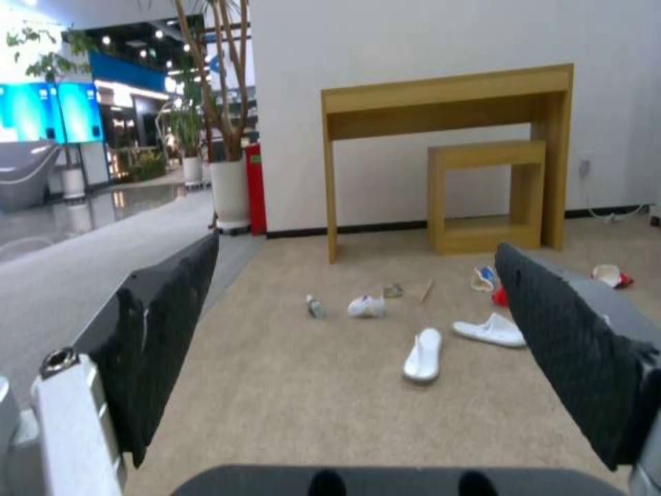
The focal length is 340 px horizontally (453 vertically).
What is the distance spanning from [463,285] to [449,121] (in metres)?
0.89

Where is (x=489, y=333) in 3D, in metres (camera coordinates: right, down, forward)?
(0.553, 0.217, 1.154)

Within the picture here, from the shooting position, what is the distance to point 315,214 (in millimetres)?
2570

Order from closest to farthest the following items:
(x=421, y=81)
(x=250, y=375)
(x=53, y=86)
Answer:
(x=250, y=375), (x=421, y=81), (x=53, y=86)

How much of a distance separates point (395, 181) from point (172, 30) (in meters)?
7.02

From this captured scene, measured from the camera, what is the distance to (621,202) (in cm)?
238.1

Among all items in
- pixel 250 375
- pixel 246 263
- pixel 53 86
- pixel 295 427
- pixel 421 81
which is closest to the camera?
pixel 295 427

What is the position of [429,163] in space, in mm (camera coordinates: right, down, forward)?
(641, -421, 2156)

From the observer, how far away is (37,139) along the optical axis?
624.9cm

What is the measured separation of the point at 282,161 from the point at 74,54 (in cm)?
623.9

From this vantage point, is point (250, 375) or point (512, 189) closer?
point (250, 375)

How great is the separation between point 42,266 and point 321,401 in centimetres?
269.1

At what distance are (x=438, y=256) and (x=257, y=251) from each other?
4.042 ft

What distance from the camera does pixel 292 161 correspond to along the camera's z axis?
2523 mm

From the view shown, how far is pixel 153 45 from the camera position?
7.38 m

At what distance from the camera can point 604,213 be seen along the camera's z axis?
240.7 centimetres

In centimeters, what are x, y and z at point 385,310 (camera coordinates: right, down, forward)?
(23.7, 19.5, 144.0)

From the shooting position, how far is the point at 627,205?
2.38m

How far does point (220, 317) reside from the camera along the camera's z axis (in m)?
1.51

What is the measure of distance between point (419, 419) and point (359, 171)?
1.81 meters

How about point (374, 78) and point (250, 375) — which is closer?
point (250, 375)

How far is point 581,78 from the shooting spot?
2271 mm
